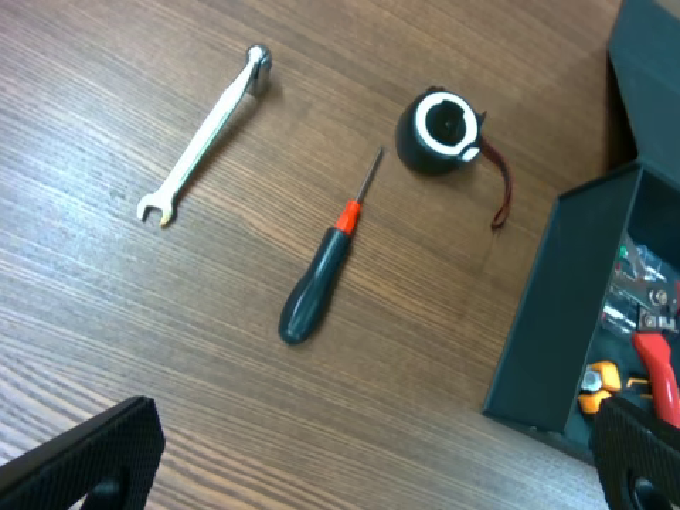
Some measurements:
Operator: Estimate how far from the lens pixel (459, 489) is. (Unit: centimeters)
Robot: 29.7
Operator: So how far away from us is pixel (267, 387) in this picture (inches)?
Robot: 11.2
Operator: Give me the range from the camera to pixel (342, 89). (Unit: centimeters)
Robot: 32.9
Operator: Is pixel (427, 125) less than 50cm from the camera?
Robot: Yes
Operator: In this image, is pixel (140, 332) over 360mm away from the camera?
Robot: No
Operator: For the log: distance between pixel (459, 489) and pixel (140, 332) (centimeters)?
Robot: 22.4
